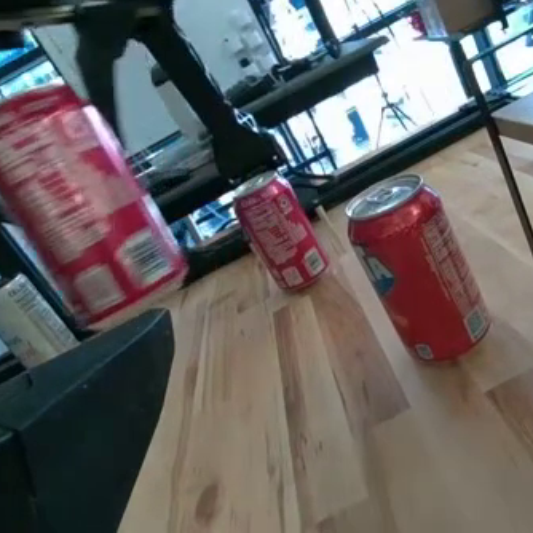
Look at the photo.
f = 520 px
Q1. Which way should the camera pan to bring the red cola can at <50, 152> to the centre of the view, left or right?
A1. left

Q2. If a tracker's offset is estimated x minus true x (rightward positive), and it put the estimate on the red Coca-Cola can at <401, 230> when the truth was the red cola can at <50, 152>, is the offset positive or negative?
A2. positive

